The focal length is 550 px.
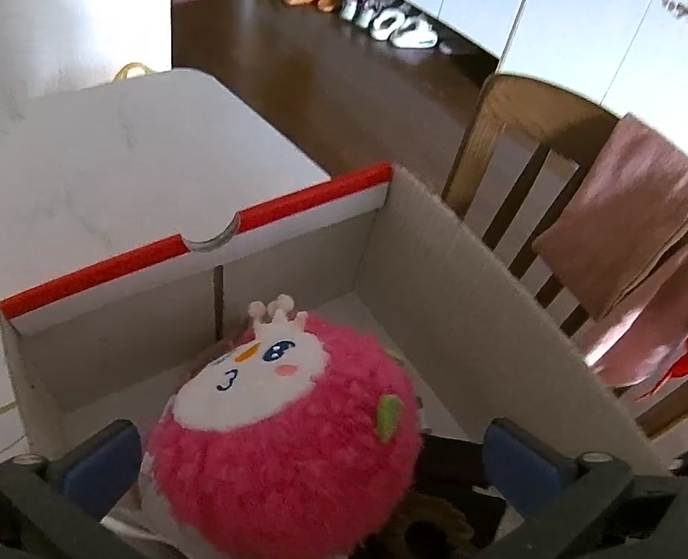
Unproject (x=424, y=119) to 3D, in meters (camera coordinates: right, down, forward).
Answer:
(0.284, -0.560, 1.841)

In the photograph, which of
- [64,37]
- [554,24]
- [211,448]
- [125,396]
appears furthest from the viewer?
[554,24]

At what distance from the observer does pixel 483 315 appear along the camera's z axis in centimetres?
26.2

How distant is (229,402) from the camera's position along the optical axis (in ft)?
0.565

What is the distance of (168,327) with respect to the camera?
265 mm

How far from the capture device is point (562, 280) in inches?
24.47

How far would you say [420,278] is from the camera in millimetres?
292

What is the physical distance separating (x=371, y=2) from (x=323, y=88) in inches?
25.72

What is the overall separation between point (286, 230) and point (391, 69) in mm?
1960

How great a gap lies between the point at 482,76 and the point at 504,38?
9.50 inches

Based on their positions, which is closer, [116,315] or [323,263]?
[116,315]

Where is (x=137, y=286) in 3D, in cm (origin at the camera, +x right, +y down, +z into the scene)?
(-9.0, 0.3, 22.7)

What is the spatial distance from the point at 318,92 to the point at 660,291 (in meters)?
1.545

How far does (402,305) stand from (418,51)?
83.46 inches

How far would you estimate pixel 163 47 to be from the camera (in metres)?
1.203

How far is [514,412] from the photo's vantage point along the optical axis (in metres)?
0.263

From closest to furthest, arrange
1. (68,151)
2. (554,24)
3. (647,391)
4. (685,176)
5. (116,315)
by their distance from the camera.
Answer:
(116,315) → (68,151) → (685,176) → (647,391) → (554,24)

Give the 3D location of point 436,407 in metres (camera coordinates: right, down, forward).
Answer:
(0.054, 0.074, 0.311)

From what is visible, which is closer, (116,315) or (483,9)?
(116,315)

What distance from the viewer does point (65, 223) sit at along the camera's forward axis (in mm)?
352

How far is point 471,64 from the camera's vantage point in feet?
6.804

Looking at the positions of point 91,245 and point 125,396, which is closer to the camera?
point 125,396

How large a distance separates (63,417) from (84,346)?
6.4cm
